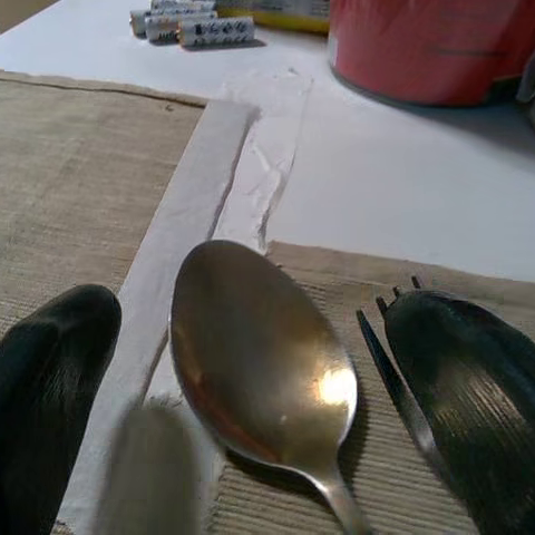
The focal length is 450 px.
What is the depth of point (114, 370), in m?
0.113
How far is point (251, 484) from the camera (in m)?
0.093
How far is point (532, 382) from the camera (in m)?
0.063
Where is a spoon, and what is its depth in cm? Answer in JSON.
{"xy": [258, 361], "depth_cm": 10.5}
